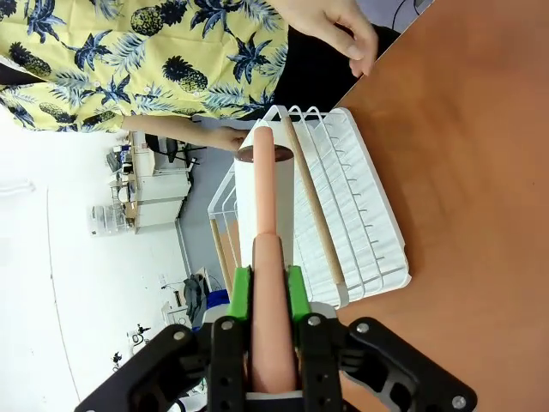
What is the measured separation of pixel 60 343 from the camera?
393.5 centimetres

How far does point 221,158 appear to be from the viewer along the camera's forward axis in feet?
11.58

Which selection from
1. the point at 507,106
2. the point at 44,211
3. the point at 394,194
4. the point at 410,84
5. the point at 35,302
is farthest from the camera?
the point at 44,211

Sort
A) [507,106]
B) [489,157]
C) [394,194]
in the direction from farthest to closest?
[394,194]
[489,157]
[507,106]

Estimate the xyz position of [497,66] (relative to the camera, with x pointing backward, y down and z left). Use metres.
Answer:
(-0.264, -0.167, -0.256)

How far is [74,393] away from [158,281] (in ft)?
8.53

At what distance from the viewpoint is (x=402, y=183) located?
0.42 metres

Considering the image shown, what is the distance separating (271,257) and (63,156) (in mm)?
5374

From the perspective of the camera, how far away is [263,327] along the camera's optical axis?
0.11 m

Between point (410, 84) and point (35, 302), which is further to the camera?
point (35, 302)

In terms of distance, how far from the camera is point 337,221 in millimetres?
551

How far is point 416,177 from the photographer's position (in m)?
0.40

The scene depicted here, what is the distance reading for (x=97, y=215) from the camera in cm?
477.8

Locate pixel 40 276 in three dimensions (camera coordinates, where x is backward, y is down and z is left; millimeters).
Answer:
(-4085, 1103, 3944)

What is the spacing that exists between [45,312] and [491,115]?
5.78 meters

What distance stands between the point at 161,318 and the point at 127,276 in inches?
36.69

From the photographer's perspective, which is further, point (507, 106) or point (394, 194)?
point (394, 194)

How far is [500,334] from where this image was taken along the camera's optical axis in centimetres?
29.3

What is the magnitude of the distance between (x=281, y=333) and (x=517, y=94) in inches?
13.69

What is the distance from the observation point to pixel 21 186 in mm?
4044

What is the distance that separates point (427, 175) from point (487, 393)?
321 millimetres

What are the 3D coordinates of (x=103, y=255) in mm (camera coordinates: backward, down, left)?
(-4723, 755, 2940)

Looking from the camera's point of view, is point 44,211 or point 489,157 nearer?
point 489,157
